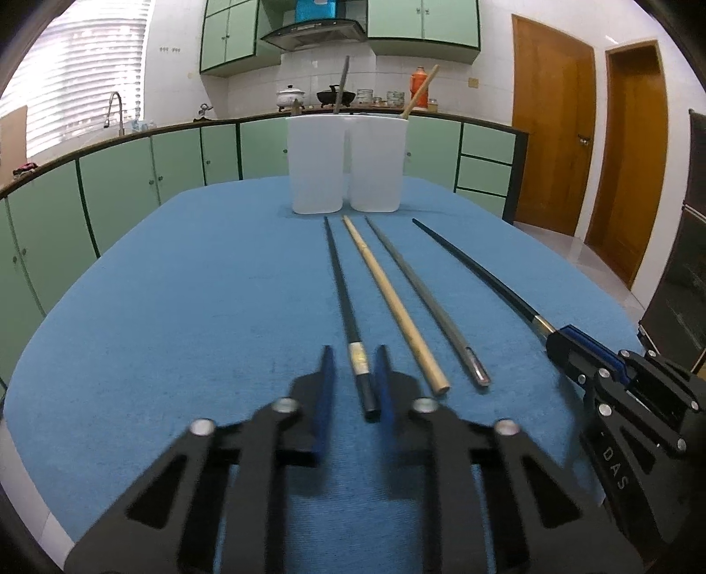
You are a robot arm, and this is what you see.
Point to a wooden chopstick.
column 388, row 296
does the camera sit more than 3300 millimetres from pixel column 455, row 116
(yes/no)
No.
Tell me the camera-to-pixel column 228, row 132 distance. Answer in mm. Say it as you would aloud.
One thousand six hundred forty-four millimetres.
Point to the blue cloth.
column 177, row 287
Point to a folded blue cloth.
Not found.
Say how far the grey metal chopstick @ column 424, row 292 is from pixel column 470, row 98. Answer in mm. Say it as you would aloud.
Two thousand three hundred thirty-nine millimetres.
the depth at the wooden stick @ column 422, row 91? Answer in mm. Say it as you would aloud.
Two hundred seventy-two millimetres.
